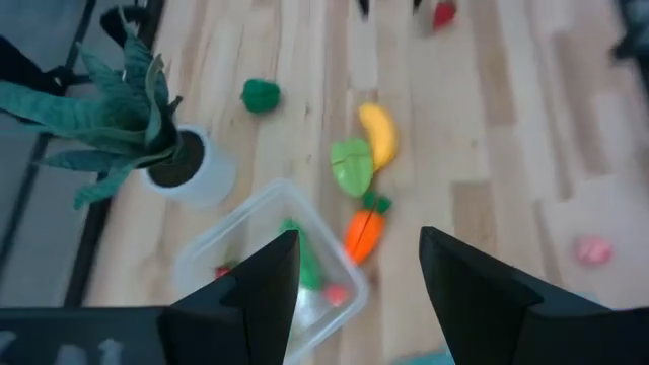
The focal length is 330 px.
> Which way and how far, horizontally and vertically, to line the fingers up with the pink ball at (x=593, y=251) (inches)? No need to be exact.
right 11 inches and down 5 inches
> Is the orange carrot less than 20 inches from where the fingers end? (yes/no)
yes
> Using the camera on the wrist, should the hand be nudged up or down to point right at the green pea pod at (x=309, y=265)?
down
